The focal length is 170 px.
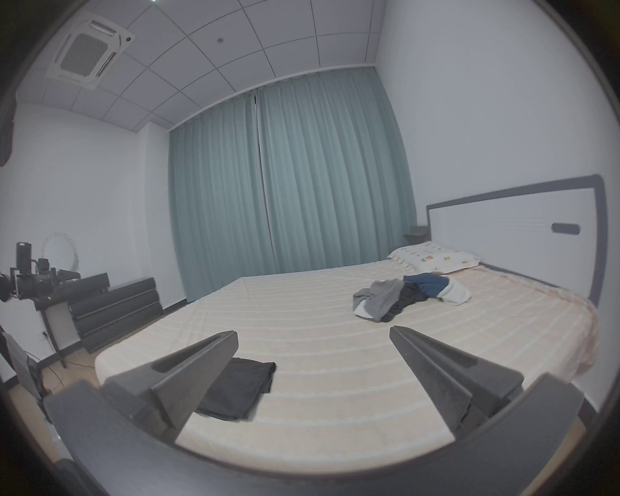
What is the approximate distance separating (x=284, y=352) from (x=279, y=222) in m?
1.573

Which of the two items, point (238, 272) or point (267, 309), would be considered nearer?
point (267, 309)

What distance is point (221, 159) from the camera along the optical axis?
74.81 inches

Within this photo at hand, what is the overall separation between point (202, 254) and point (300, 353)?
218.4cm

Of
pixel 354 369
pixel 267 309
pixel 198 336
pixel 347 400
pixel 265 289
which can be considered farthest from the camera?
pixel 265 289

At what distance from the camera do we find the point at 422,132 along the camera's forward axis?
1165 mm

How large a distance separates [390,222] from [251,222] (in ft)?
5.302

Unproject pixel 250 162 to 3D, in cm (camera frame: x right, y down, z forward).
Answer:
(-72.3, -104.5, 185.2)

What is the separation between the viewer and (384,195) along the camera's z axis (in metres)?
1.724

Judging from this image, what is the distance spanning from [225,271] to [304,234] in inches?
45.60

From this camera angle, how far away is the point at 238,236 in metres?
1.982

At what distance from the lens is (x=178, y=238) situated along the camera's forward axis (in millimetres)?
2132

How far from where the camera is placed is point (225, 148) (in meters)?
1.876

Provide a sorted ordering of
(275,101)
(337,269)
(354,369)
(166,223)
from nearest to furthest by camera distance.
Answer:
(354,369)
(337,269)
(275,101)
(166,223)

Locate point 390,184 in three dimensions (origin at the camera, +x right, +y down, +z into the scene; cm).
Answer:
(91.2, -70.8, 169.3)

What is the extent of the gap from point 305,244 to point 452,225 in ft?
4.713

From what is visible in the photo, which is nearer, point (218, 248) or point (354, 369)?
point (354, 369)

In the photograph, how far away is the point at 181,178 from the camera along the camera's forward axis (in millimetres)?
2027

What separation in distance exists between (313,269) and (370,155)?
145.2 centimetres

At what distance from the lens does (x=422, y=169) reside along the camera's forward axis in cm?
135.4

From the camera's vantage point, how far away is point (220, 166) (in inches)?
75.39

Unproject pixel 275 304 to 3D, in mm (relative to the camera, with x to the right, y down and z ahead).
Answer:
(-189, 312, 891)

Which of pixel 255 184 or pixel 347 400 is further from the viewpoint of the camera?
pixel 255 184
